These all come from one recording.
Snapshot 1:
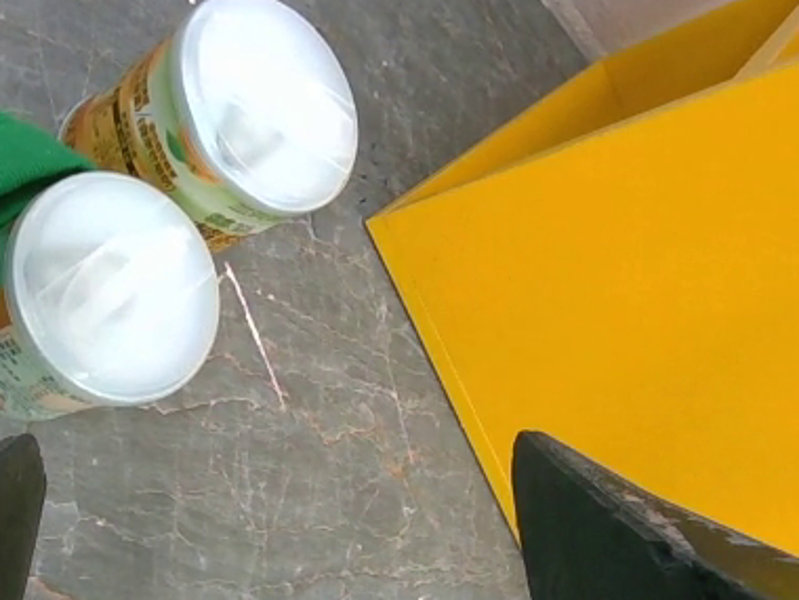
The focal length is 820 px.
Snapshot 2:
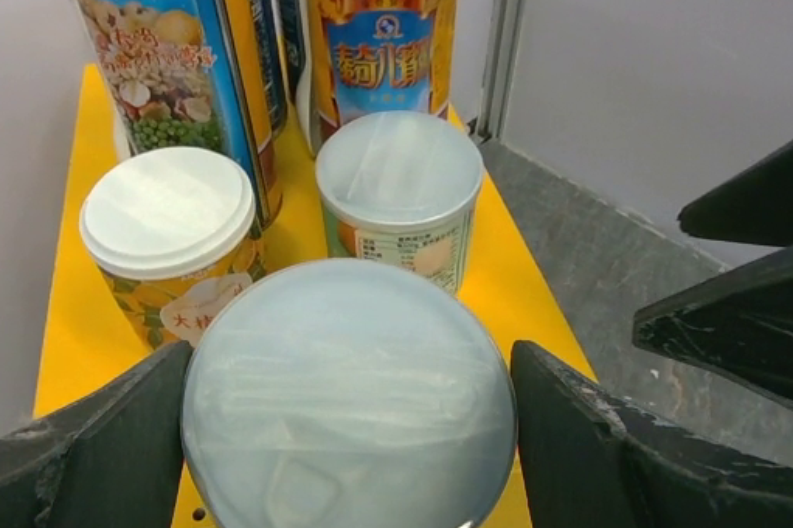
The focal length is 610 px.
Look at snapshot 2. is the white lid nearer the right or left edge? left
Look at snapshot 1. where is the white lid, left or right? left
